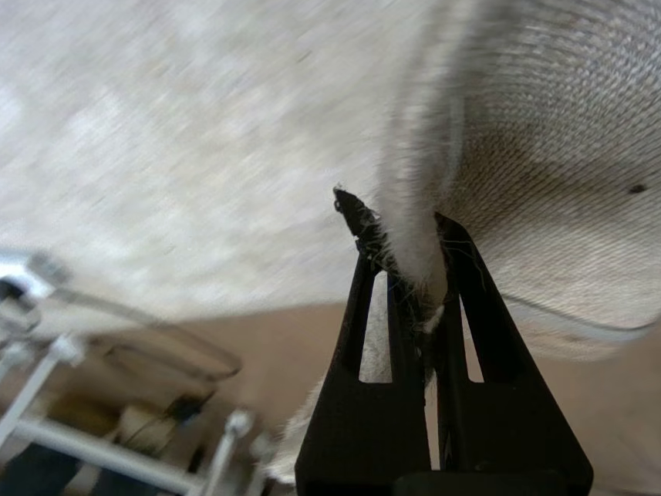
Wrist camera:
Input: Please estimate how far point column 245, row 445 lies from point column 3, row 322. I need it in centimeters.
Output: Around 54.0 centimeters.
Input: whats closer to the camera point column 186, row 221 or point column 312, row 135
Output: That's point column 312, row 135.
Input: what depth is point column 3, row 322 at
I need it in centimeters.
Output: Close to 92.6 centimeters.
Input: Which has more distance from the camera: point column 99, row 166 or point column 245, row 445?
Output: The more distant is point column 245, row 445.
